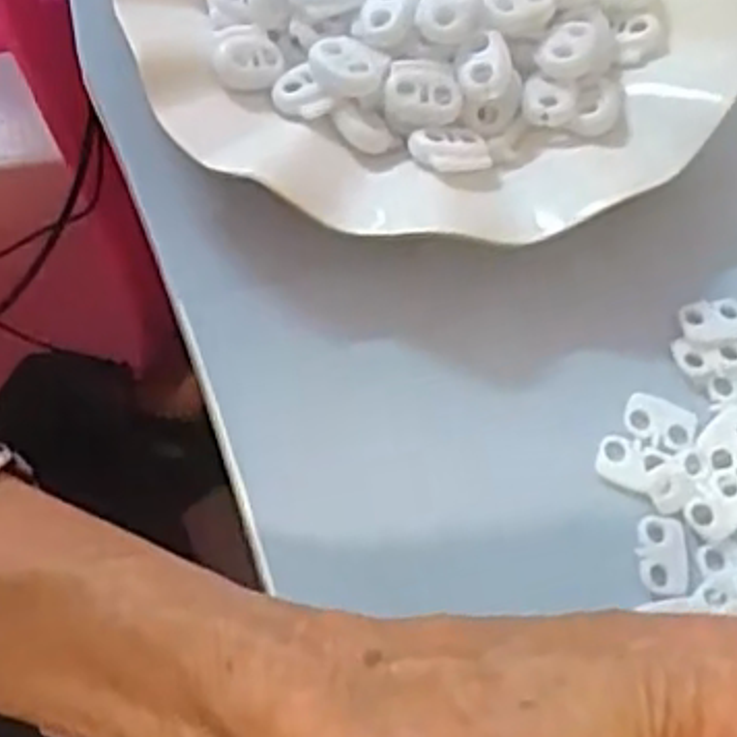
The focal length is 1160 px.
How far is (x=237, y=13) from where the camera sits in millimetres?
323

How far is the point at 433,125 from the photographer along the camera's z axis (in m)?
0.312

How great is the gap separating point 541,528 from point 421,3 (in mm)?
143

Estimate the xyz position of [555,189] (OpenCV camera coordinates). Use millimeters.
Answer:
(50, -48, 308)

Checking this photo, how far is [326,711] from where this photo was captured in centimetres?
22.2

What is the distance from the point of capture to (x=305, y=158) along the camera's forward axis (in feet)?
0.988

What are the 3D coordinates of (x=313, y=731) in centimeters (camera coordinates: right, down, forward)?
(-1.0, 6.4, 22.2)

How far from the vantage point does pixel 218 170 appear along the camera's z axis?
0.967 ft

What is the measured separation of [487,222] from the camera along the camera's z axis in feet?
0.990

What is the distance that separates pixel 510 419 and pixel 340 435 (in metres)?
0.044

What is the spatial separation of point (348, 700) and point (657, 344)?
0.140 metres

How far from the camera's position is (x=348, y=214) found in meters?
0.296

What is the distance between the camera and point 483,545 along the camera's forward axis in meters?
0.293

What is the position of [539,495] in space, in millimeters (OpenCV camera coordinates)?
(42, 30, 298)

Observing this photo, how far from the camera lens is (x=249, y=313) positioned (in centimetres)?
30.5
